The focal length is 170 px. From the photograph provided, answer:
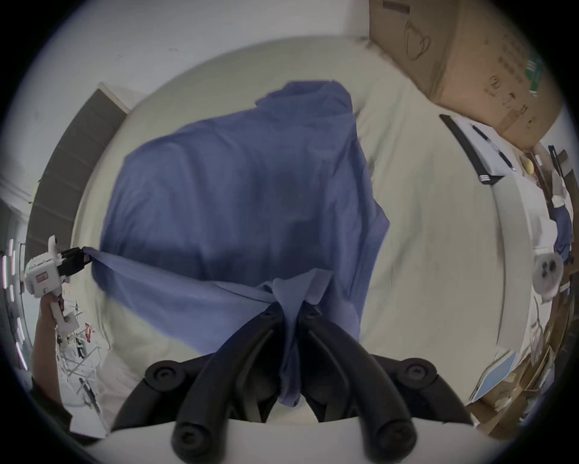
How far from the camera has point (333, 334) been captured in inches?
2.71

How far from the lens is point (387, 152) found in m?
0.199

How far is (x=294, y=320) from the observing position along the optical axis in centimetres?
9.0

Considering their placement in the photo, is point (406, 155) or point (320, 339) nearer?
point (320, 339)

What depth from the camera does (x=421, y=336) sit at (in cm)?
13.8

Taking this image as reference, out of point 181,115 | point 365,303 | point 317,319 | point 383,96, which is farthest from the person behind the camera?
point 181,115

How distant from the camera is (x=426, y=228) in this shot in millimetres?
167

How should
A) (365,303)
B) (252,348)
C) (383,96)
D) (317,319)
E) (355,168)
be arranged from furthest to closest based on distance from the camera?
(383,96) > (355,168) > (365,303) > (317,319) > (252,348)

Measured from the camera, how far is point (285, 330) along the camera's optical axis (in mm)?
89

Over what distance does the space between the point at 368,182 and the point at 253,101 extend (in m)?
0.274

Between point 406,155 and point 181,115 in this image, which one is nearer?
point 406,155

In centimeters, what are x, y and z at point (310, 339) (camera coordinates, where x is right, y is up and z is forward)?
(1.0, -5.2, 7.3)

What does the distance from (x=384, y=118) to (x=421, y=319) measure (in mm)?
296

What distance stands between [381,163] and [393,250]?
0.378 ft

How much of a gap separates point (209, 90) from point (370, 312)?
593mm

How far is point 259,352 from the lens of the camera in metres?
0.062

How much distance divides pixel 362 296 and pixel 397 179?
0.501ft

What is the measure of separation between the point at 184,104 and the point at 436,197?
2.029 feet

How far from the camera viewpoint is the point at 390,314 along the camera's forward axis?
0.502ft

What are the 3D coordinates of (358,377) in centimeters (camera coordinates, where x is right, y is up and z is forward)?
(2.4, -5.0, 4.2)

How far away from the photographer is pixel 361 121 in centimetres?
21.8

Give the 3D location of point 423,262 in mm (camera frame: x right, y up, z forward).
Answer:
(158, -35, 159)
